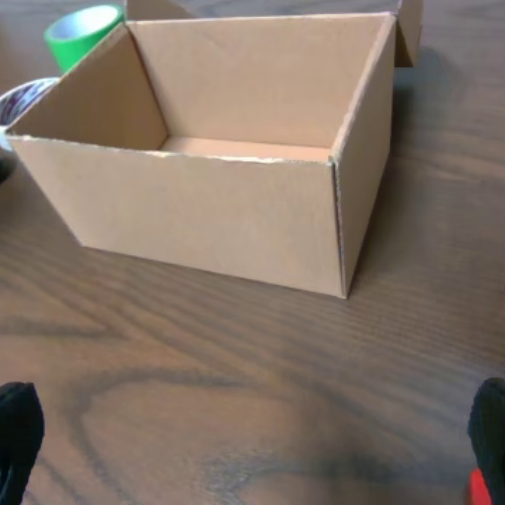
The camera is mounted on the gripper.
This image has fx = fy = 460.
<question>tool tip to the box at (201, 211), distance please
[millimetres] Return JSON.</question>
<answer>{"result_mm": 151}</answer>
